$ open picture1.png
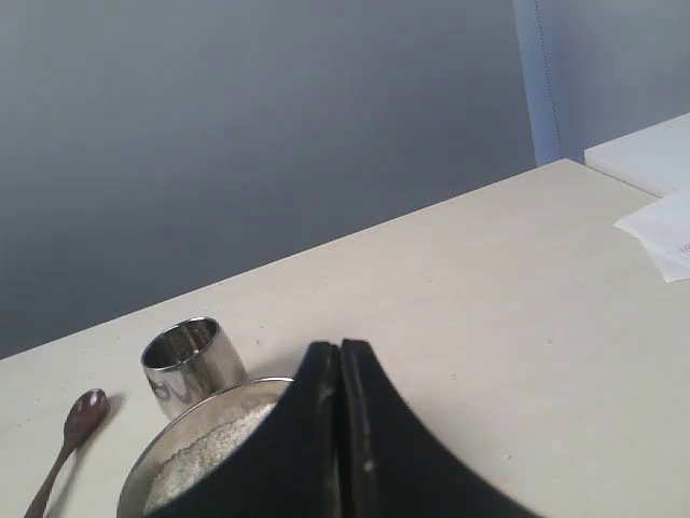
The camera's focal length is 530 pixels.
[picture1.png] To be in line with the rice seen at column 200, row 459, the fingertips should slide 0.10m to the left.
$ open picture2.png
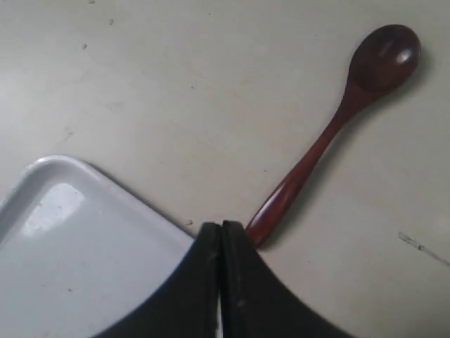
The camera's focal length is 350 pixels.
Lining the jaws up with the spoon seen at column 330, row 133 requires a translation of 0.07m to the right and 0.01m up.
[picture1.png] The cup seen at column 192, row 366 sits 0.33m from the gripper's fingertips.
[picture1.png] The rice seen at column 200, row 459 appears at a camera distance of 0.37m.
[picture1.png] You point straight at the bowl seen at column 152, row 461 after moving 0.13m to the left and 0.20m down.
